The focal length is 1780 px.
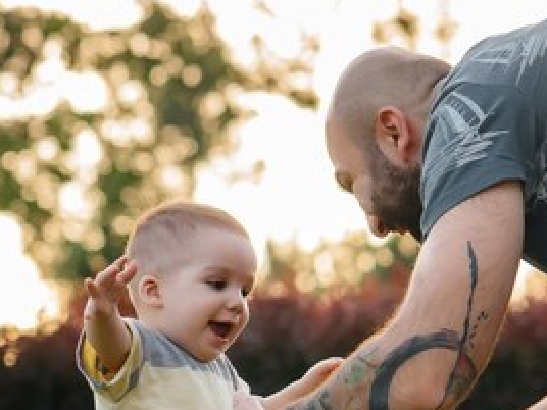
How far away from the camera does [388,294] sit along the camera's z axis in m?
10.1

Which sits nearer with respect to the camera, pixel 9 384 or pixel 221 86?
pixel 9 384

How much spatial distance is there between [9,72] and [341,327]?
503 inches

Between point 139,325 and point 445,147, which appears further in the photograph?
point 139,325

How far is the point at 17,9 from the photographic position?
20.6 meters

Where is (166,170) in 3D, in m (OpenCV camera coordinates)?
(-1.61, -0.52, 27.05)

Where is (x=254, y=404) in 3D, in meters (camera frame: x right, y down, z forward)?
(-0.04, 0.40, 3.56)

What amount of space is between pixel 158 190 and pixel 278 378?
56.4 feet

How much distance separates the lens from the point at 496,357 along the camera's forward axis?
30.6ft

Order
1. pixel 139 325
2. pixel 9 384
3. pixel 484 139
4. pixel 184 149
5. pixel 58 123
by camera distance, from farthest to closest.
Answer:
1. pixel 184 149
2. pixel 58 123
3. pixel 9 384
4. pixel 139 325
5. pixel 484 139

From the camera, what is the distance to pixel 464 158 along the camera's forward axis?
10.9 feet

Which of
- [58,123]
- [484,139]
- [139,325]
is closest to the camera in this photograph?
[484,139]

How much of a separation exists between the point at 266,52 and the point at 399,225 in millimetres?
17095

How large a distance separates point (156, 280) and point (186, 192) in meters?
21.9

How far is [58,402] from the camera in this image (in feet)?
30.6

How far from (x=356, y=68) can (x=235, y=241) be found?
1.80 feet

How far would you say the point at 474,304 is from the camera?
3321mm

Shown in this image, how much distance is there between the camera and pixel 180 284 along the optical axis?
403 centimetres

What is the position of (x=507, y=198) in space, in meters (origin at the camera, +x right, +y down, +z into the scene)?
(0.44, -0.01, 3.33)

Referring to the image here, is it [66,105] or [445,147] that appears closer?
[445,147]

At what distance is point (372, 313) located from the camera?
31.6 ft

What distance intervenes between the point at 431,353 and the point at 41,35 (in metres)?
18.2

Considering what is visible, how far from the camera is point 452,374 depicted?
131 inches
